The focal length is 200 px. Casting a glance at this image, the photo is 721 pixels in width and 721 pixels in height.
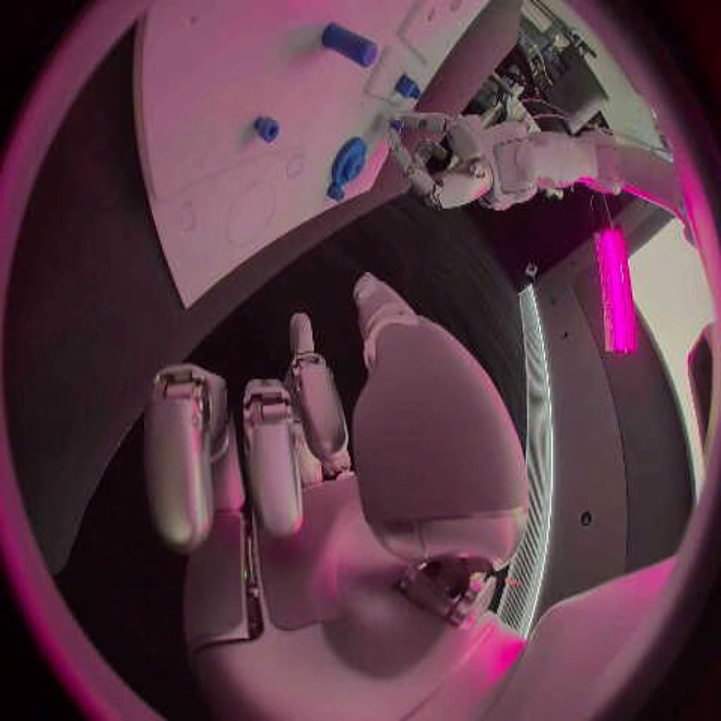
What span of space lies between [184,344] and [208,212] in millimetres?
152

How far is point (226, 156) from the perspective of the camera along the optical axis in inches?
4.01

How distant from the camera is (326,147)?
0.603 ft

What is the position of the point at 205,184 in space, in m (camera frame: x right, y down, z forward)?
(-0.110, -0.103, 0.102)

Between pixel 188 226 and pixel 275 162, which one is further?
pixel 275 162

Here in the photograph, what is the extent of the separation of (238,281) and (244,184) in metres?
0.136

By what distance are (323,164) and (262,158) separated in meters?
0.099

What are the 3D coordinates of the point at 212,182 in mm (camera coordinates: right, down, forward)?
(-108, -107, 107)

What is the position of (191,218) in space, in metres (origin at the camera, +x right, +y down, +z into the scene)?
(-0.127, -0.087, 0.111)

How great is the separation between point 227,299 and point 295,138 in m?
0.188

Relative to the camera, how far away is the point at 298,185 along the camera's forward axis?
0.198 m

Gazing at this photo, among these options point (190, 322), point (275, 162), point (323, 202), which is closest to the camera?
point (275, 162)

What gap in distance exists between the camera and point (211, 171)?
0.100 m

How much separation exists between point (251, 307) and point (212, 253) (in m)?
0.142

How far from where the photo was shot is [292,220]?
23.8 cm

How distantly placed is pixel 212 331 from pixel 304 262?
0.199 m

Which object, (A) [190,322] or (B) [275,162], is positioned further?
(A) [190,322]

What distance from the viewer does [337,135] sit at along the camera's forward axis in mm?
180

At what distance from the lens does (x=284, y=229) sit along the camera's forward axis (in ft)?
0.781

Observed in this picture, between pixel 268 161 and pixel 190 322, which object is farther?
pixel 190 322

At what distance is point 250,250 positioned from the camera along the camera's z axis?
0.206m

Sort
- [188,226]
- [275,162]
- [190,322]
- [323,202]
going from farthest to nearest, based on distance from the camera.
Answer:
[323,202]
[190,322]
[275,162]
[188,226]

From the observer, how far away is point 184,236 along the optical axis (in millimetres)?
115
